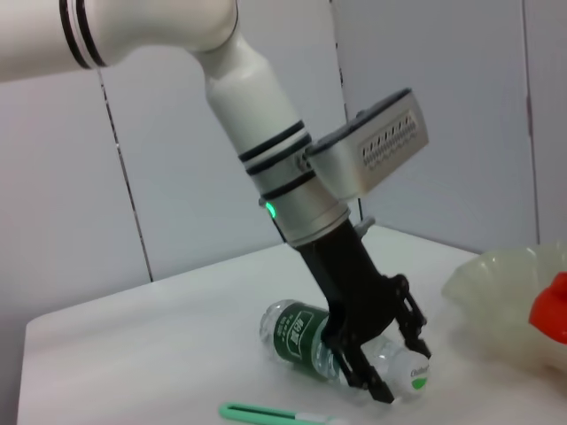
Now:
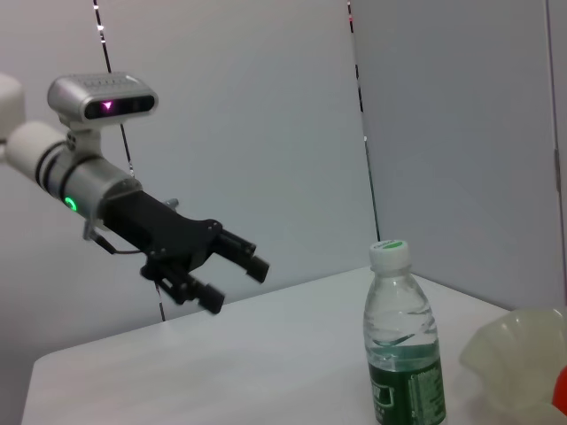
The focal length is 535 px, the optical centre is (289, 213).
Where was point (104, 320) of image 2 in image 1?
[94, 282]
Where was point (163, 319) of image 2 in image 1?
[151, 279]
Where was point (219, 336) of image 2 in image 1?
[209, 291]
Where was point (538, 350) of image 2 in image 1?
[513, 283]
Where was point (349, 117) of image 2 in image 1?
[327, 77]
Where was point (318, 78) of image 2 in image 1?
[296, 38]
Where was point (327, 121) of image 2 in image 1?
[306, 81]
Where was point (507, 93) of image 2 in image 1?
[481, 45]
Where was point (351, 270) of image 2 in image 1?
hidden
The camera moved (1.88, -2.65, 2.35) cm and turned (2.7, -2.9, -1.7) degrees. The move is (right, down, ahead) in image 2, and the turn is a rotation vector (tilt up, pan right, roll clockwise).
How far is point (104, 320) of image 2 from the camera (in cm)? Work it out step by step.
Same point in image 1: (94, 282)
Lens distortion: small
Corrected for the turn = (94, 282) rotated by (-2.7, 2.9, 1.7) degrees = (121, 301)
Parallax in y = 301 - 320 = -19 px
Pixels from centre = 301 - 213 = 88 px
Depth = (focal length * move down - pixels from centre * move ahead) / parallax = (535 * (-2.65) - 88 * 2.35) / (-19) = (-1417.75 - 206.8) / (-19) = -1624.55 / (-19) = 85.5 cm
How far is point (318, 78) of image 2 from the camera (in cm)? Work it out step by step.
Same point in image 1: (296, 38)
Lens distortion: small
Corrected for the turn = (296, 38) rotated by (-2.7, 2.9, 1.7) degrees = (328, 66)
Parallax in y = 66 - 78 = -12 px
Pixels from centre = 66 - 213 = -147 px
Depth = (focal length * move down - pixels from centre * move ahead) / parallax = (535 * (-2.65) - (-147) * 2.35) / (-12) = (-1417.75 - (-345.45)) / (-12) = -1072.3 / (-12) = 89.4 cm
